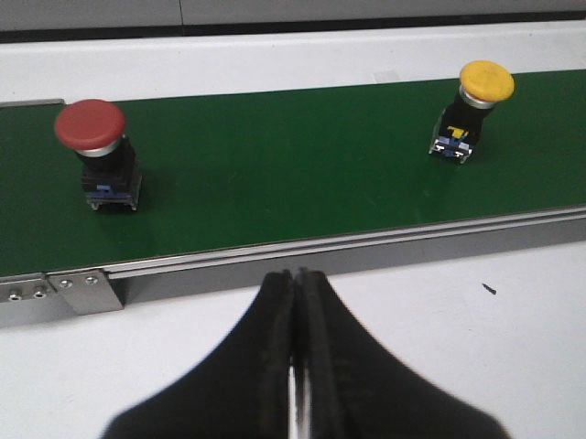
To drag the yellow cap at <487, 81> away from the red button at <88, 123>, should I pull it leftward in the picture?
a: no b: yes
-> a
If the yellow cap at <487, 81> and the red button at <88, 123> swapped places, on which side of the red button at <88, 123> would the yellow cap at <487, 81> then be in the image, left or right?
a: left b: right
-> a
